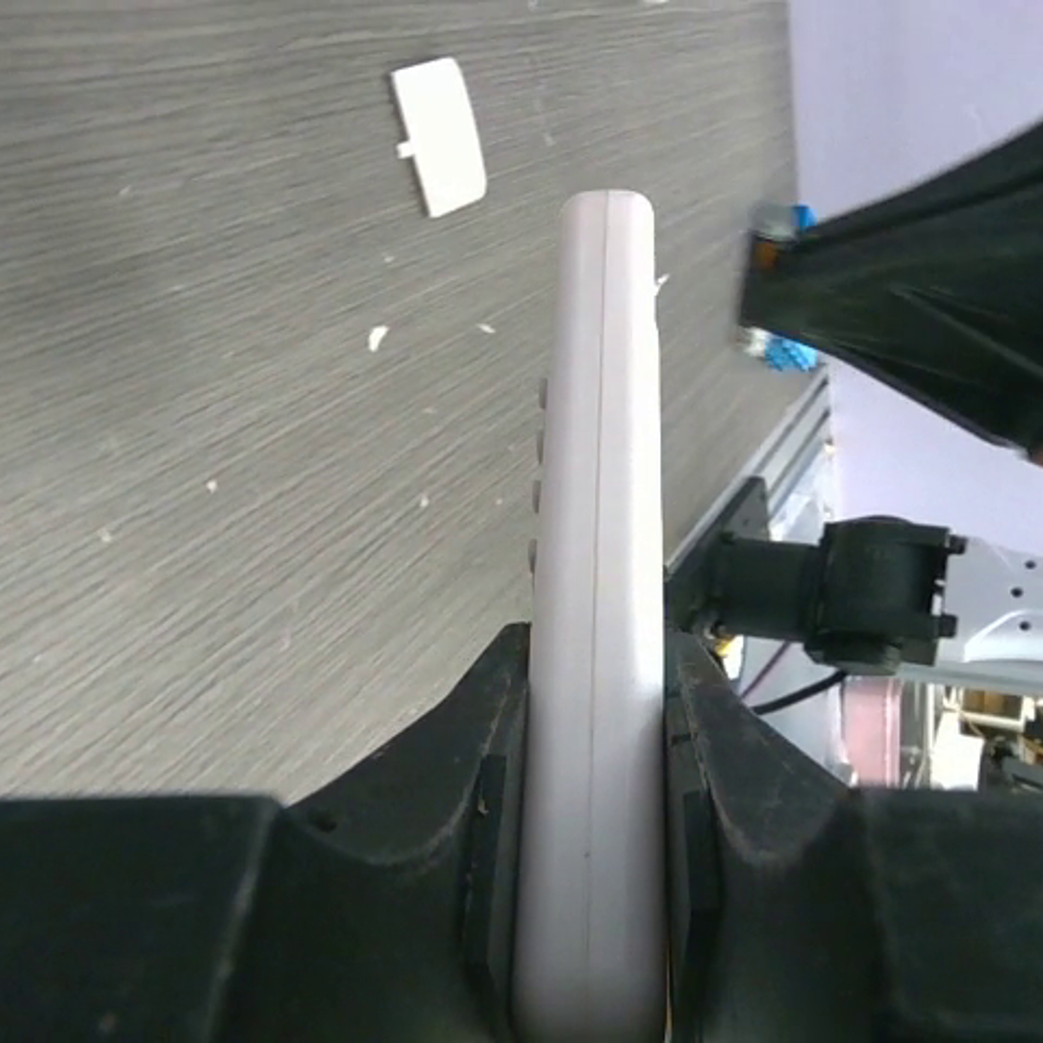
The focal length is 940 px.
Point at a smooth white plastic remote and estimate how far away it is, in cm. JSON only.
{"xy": [592, 835], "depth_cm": 10.0}
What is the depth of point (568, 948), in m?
0.094
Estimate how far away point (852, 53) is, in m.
0.695
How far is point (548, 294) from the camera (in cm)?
41.2
